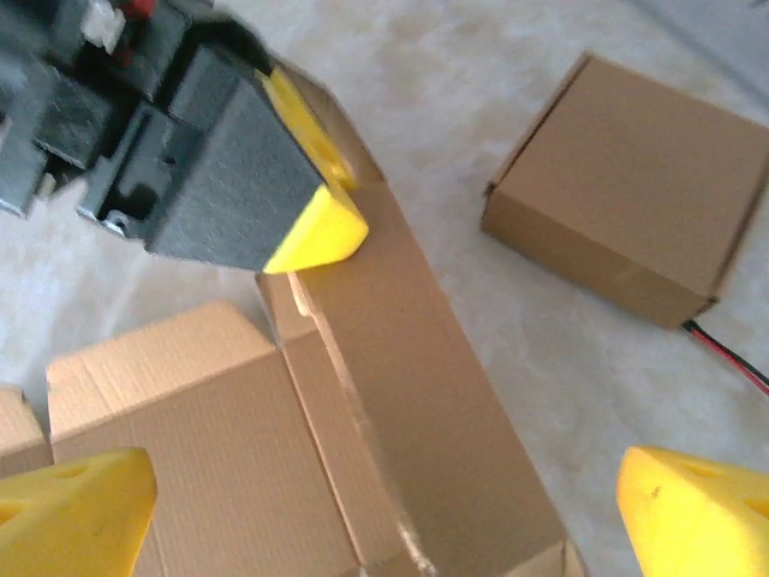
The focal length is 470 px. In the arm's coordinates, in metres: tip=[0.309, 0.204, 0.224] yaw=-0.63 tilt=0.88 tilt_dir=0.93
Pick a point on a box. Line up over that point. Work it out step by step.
Box: pixel (629, 191)
Spot straight below the gripper: (383, 485)
Offset right in the image ≈ 0.162 m
Offset up in the image ≈ 0.182 m
Image right, in the arm's axes = (cos(yaw), sin(yaw)) = (cos(-0.63), sin(-0.63)) = (0.808, -0.589)
Image up, in the arm's axes = (-sin(yaw), cos(yaw)) = (0.589, 0.808)
Move = offset right × image right + offset up × image up = 0.162 × (0.808, -0.589) + 0.182 × (0.589, 0.808) = (0.238, 0.052) m
Goal = tip + move = (0.309, 0.204) + (0.238, 0.052) = (0.547, 0.256) m
Distance to move = √(0.238² + 0.052²) = 0.244 m
Lined up already (within 0.02 m)? 0.244 ≥ 0.02, so no
